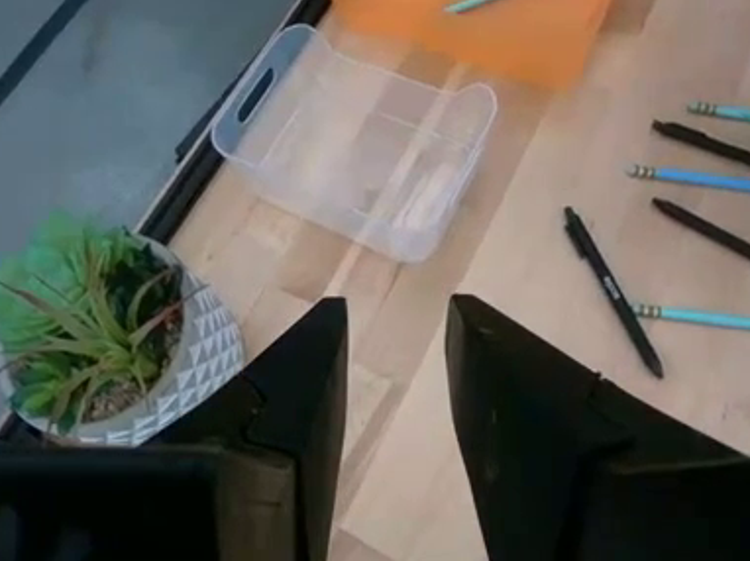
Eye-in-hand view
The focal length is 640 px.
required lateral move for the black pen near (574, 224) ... Right.
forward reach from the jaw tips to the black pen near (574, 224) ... 37.7 cm.
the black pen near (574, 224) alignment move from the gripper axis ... Right: 17.6 cm and down: 12.2 cm.
